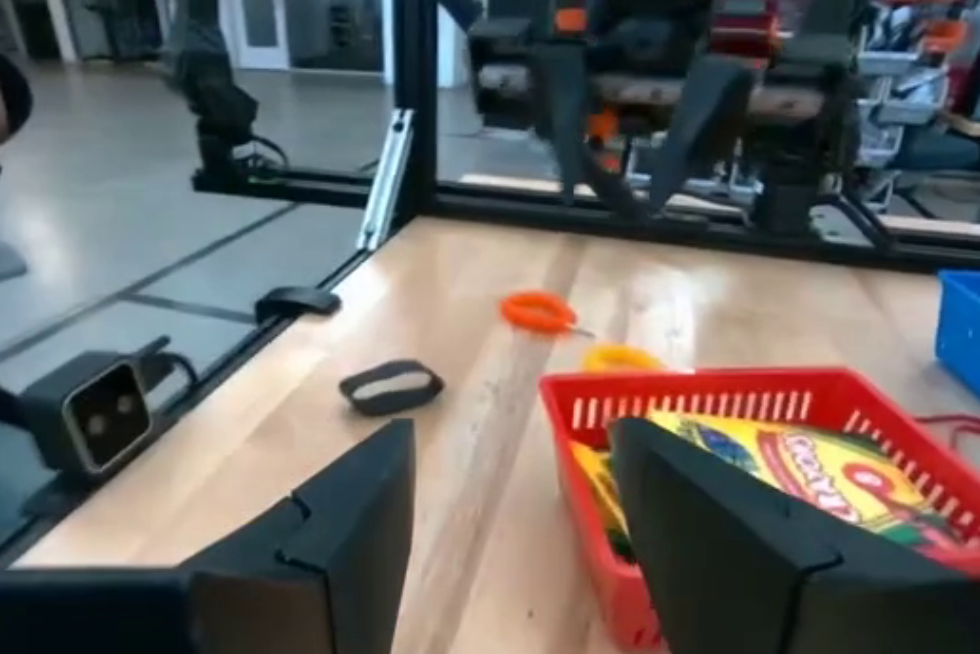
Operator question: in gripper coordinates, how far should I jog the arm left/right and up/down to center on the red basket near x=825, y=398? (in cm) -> right 16.4 / down 7.3
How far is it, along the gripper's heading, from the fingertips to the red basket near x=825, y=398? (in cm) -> 16.4
